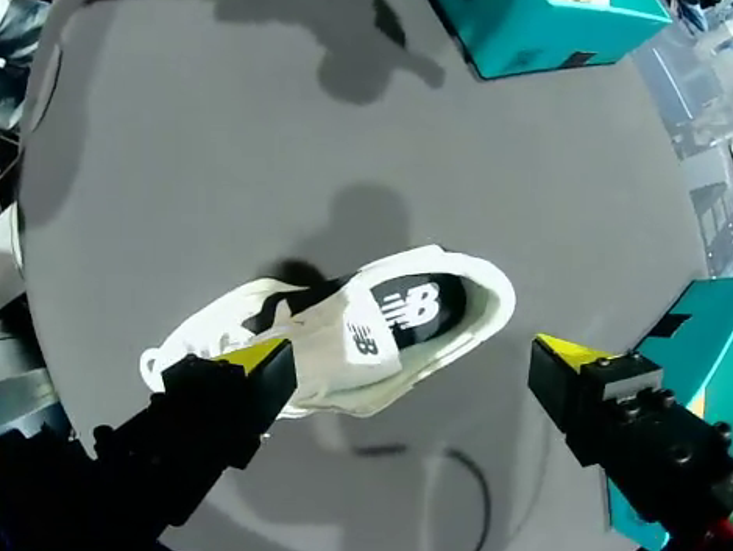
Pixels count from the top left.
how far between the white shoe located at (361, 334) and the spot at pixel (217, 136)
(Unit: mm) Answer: 232
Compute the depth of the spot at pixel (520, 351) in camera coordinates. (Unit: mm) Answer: 311
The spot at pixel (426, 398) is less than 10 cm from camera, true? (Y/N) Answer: N.
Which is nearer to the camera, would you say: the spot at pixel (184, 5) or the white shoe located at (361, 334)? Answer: white shoe located at (361, 334)
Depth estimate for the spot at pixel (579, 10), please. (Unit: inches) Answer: 7.0
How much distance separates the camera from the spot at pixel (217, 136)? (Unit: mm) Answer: 277
